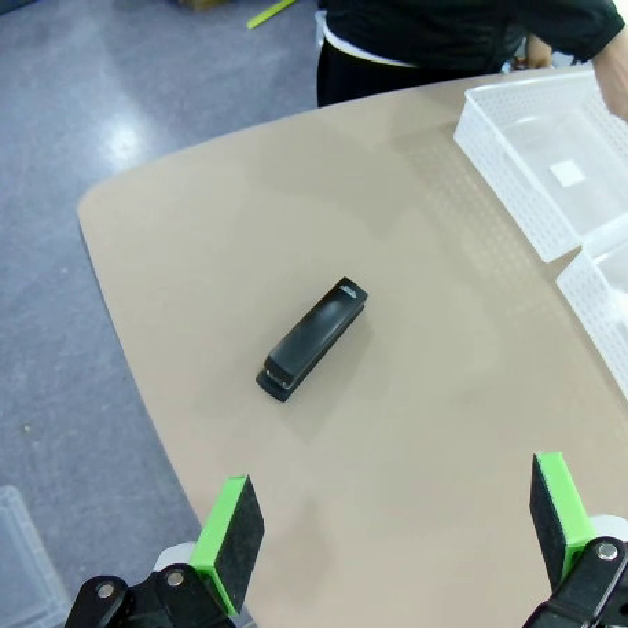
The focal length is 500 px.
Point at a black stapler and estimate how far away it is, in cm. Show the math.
Location: (318, 330)
Edges: (265, 391), (355, 285)
Span in pixels = √((355 − 265)² + (391 − 285)²) = 139 px
True span ≈ 11.9 cm
Distance from the camera = focal length × true span / span in pixels = 500 × 11.9 / 139 = 42.8 cm
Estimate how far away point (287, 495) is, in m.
0.400
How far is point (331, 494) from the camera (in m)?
0.407
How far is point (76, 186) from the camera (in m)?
1.472
